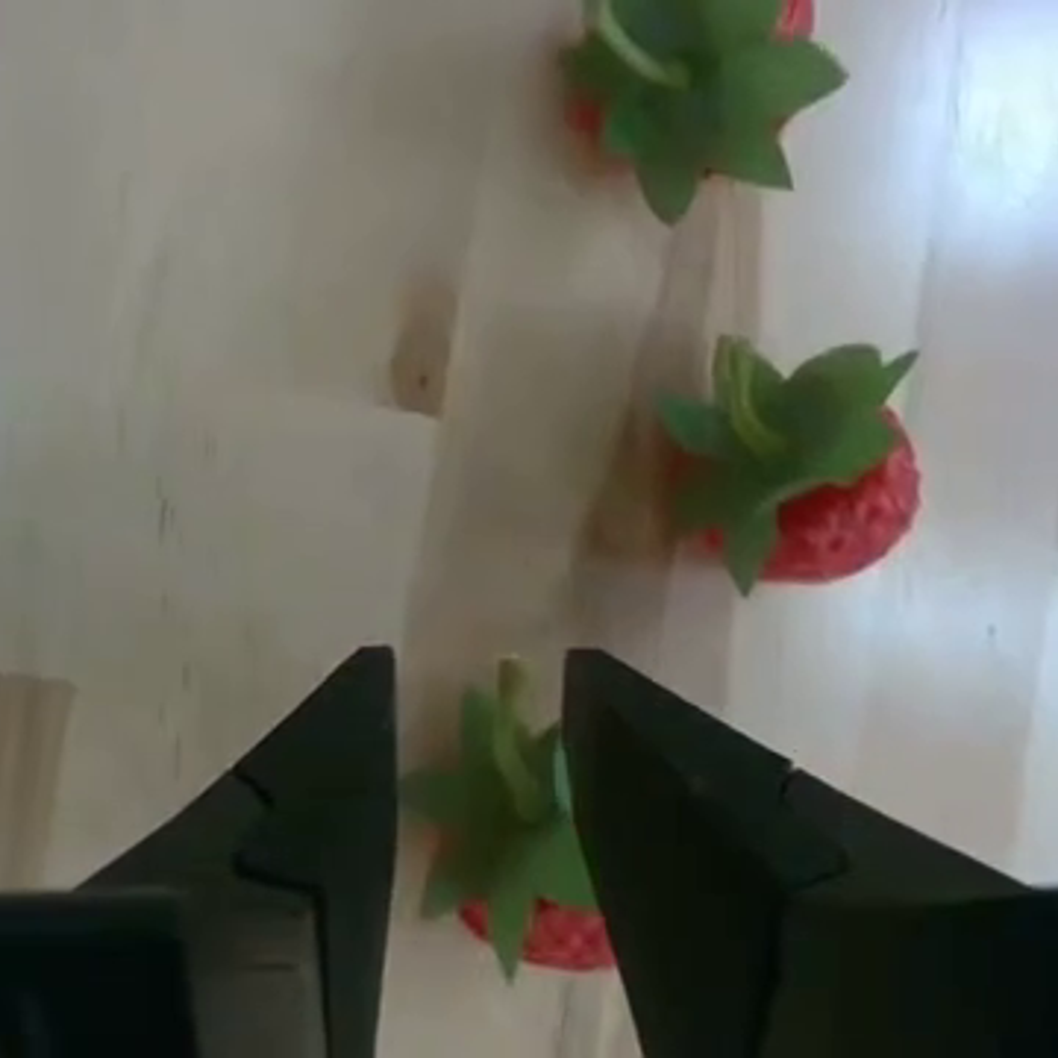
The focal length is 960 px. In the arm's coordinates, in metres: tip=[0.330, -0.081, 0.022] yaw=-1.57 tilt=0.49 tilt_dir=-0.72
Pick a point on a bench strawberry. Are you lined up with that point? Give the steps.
Bench strawberry: at (512, 865)
Going straight down, the gripper lands at: (410, 654)
Offset right in the image ≈ 0.006 m
Offset up in the image ≈ -0.025 m
Image right, in the arm's axes = (cos(yaw), sin(yaw)) = (cos(-1.57), sin(-1.57)) = (0.001, -1.000)
Image up, in the arm's axes = (-sin(yaw), cos(yaw)) = (1.000, 0.001)
Move = offset right × image right + offset up × image up = 0.006 × (0.001, -1.000) + (-0.025) × (1.000, 0.001) = (-0.025, -0.006) m
Target = tip + move = (0.330, -0.081) + (-0.025, -0.006) = (0.305, -0.087) m
Distance to move = √((-0.025)² + (-0.006)²) = 0.026 m
Lined up (within 0.02 m)? 0.026 ≥ 0.02, so no
